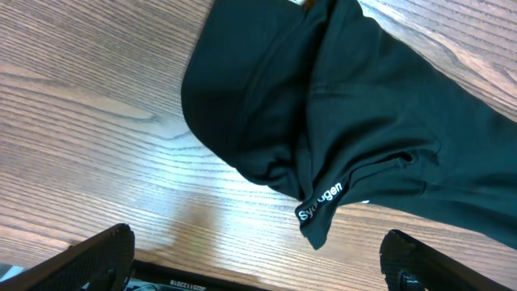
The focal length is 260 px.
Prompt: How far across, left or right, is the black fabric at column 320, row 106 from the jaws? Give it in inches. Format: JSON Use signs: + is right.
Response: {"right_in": 2.0}

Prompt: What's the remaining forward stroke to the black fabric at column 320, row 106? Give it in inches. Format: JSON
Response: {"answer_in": 5.5}

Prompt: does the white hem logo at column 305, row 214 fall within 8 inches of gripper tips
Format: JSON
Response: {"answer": true}

